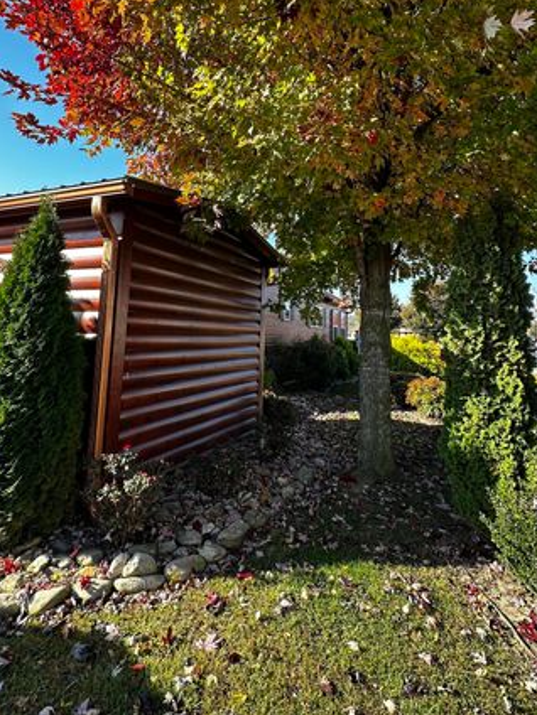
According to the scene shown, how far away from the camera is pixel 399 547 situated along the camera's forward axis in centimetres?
469

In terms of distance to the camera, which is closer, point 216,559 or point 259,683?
point 259,683

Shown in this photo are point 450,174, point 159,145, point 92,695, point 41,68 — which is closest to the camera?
point 92,695

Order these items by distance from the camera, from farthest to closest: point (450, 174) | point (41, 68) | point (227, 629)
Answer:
point (41, 68) > point (450, 174) > point (227, 629)

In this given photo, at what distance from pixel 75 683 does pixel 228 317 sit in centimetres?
569

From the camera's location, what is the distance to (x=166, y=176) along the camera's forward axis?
7357 mm

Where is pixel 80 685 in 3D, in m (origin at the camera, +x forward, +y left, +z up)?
(2.96, 1.13, -1.91)

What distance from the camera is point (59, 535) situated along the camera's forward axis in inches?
175

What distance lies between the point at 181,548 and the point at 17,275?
10.1 ft

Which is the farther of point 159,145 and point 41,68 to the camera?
point 41,68

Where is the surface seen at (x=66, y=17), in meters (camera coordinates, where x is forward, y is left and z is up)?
(5.75, 3.01, 5.05)

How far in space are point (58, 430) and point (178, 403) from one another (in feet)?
7.32

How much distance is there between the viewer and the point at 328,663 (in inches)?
125

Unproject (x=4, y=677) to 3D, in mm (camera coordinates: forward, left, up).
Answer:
(3007, 1620, -1902)

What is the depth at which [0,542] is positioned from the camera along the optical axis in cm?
411

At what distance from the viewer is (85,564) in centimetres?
406

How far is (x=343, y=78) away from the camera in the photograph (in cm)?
382

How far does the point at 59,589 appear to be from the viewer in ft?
12.2

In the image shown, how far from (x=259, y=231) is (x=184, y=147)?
2.81m

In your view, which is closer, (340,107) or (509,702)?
(509,702)

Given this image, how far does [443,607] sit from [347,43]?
463 cm

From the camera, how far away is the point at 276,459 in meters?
6.85

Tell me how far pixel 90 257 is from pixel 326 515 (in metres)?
3.95
